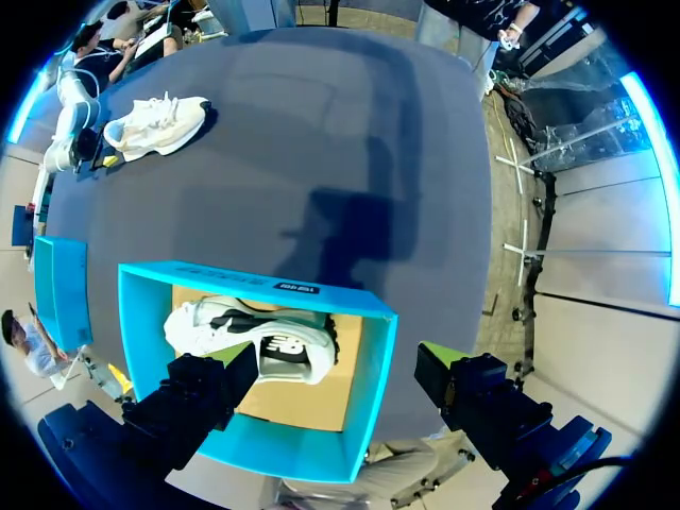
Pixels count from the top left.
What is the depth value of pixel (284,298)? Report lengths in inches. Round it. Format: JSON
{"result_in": 8}

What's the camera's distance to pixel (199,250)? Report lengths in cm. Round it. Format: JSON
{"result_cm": 34}

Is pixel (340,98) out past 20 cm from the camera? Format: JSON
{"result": true}

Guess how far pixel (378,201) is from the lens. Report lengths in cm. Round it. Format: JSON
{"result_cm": 36}

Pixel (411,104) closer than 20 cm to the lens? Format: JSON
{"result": false}

